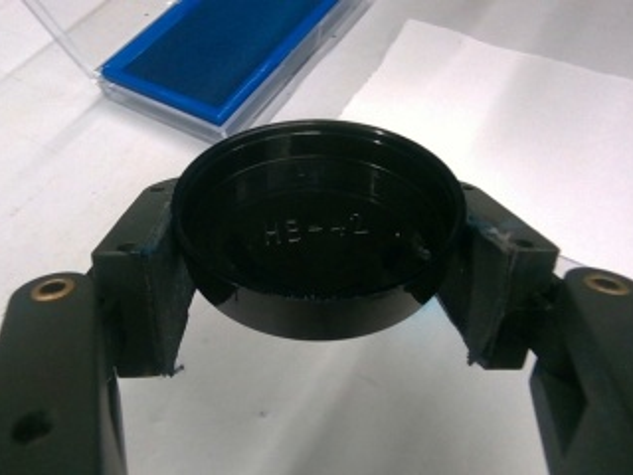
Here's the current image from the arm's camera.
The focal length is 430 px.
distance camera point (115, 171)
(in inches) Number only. 7.9
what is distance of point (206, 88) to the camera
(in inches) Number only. 8.1
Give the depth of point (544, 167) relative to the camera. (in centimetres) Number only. 18.5
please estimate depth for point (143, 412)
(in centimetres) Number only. 14.2
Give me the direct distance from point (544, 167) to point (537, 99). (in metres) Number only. 0.041
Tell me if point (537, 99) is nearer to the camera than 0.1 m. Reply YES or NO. NO
